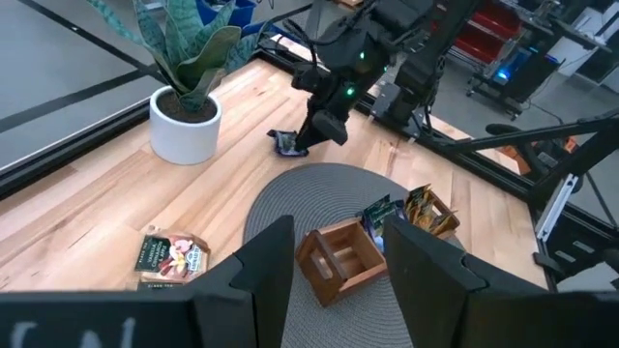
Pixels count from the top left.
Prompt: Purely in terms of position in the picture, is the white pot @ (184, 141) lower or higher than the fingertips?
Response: Higher

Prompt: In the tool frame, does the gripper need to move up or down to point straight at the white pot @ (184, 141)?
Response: Down

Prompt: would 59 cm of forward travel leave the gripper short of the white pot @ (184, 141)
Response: No

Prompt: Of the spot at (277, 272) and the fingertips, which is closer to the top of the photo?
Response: The fingertips

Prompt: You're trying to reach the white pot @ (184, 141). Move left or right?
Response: Left

